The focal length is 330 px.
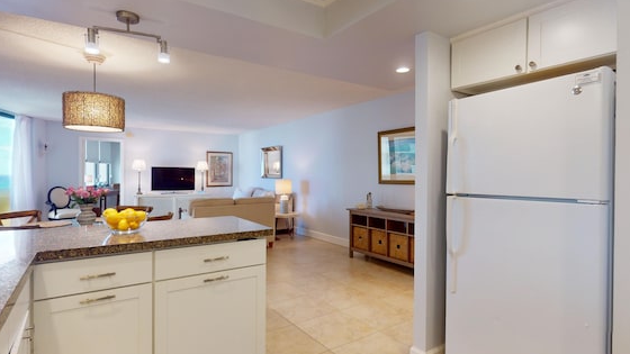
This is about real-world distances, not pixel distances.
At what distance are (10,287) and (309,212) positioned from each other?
5369 mm

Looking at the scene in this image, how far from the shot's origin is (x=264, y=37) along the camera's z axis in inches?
83.5

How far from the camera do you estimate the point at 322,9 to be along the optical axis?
2.14 metres

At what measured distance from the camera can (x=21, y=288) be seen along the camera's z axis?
3.93ft

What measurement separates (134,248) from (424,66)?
1915mm

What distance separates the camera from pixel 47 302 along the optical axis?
1.42 m

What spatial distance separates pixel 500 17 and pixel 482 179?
36.3 inches

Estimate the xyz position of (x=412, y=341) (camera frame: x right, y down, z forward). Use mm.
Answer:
(720, 1218, 2461)

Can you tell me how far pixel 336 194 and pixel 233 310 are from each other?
399 cm

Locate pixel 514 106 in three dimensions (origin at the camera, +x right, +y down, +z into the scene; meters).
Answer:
(1.01, -0.36, 1.68)

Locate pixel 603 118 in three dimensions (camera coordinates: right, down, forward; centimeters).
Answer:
(120, -24, 139)

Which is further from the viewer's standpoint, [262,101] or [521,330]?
[262,101]

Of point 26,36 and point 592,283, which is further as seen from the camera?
point 26,36

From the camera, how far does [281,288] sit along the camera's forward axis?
3563 millimetres

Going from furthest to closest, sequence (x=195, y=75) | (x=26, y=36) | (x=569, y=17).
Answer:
(x=195, y=75) → (x=26, y=36) → (x=569, y=17)

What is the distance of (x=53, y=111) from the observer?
19.1 ft

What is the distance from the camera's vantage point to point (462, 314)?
1895mm

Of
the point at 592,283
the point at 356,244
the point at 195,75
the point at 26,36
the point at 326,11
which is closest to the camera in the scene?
the point at 592,283

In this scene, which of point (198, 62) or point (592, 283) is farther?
point (198, 62)

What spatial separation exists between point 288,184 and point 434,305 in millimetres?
4465

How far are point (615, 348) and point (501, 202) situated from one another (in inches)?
28.4

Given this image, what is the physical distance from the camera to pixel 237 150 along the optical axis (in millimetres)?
9025

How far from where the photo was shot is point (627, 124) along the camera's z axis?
1.29 meters
